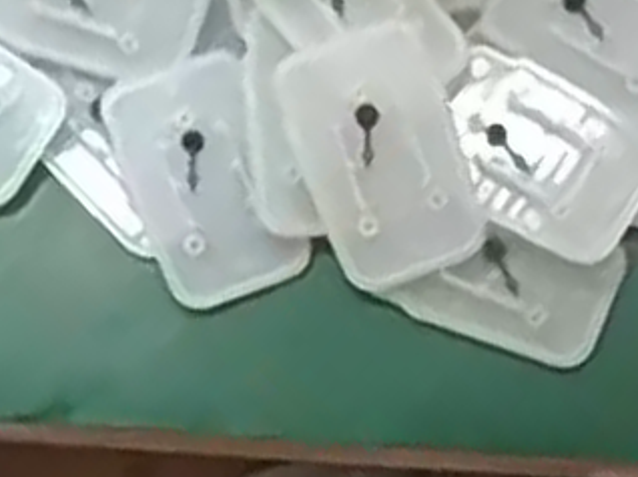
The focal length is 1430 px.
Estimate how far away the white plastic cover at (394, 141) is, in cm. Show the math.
Opposite edges: (338, 33), (428, 275)
True size ~ 7.4 cm
Apparent size = sqrt((428 - 338)**2 + (275 - 33)**2) = 258 px
Distance = focal length * true size / apparent size = 1430 * 7.4 / 258 = 41.0 cm
